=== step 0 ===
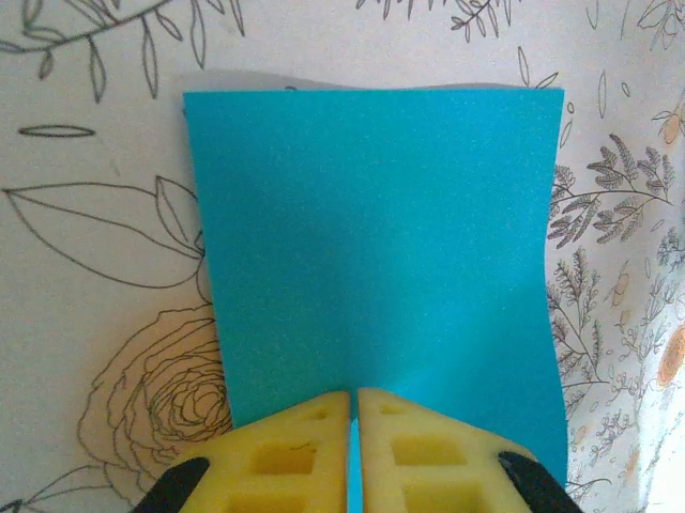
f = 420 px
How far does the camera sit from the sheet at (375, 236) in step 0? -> 0.085 m.
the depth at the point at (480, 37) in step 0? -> 0.088 m.
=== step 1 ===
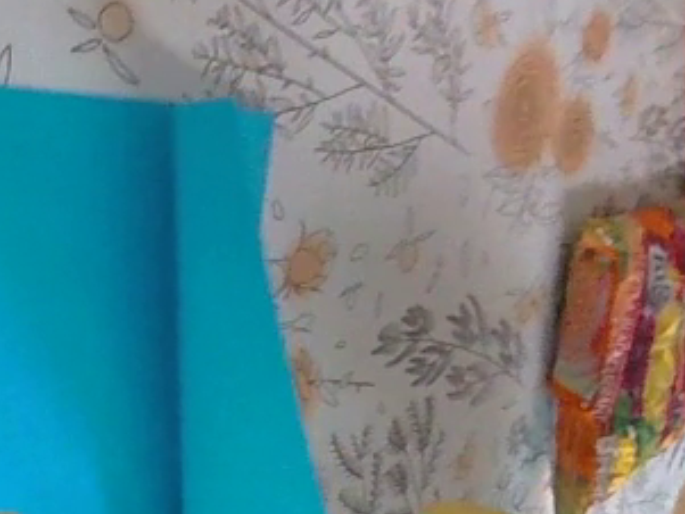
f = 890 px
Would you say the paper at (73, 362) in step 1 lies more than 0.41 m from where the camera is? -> No.
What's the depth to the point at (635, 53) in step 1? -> 0.384 m.
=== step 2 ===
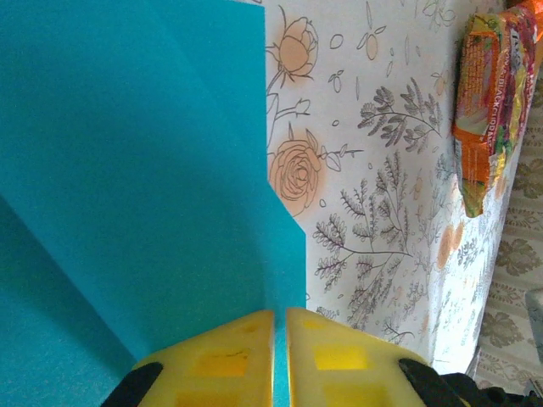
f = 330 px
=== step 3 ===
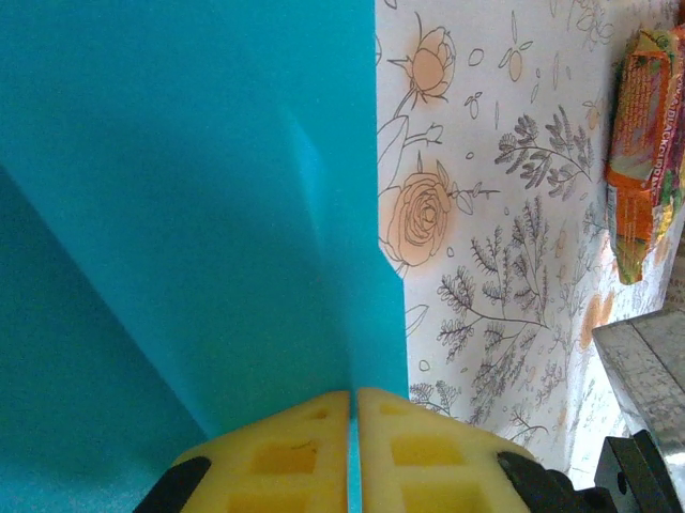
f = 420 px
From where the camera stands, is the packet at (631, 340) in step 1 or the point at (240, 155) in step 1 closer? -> The point at (240, 155) in step 1.
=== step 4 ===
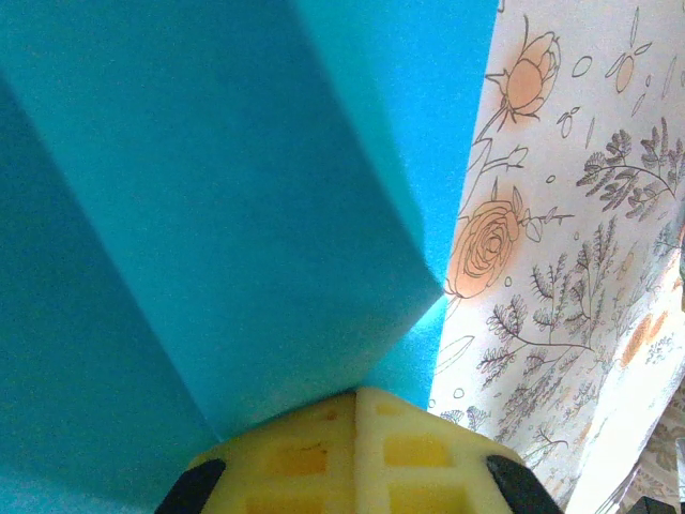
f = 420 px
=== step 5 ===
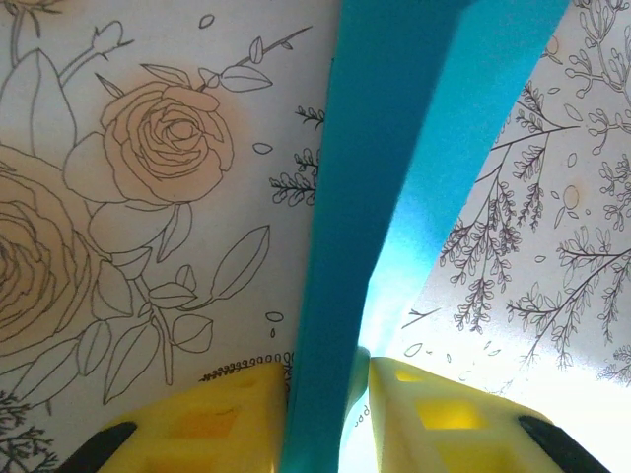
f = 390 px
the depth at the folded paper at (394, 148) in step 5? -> 0.094 m.
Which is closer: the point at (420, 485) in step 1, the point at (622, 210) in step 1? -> The point at (420, 485) in step 1.
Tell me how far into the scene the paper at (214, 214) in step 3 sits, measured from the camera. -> 0.071 m.
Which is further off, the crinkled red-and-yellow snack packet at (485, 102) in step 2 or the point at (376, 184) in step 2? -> The crinkled red-and-yellow snack packet at (485, 102) in step 2.
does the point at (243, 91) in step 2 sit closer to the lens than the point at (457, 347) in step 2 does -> Yes.
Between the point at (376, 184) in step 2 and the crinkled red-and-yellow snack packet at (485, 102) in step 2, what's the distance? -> 0.107 m.
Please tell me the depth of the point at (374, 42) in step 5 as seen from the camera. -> 0.092 m.
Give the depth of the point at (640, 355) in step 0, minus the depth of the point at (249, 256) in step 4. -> 0.138 m.
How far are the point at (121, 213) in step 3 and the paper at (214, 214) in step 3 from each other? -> 0.014 m.
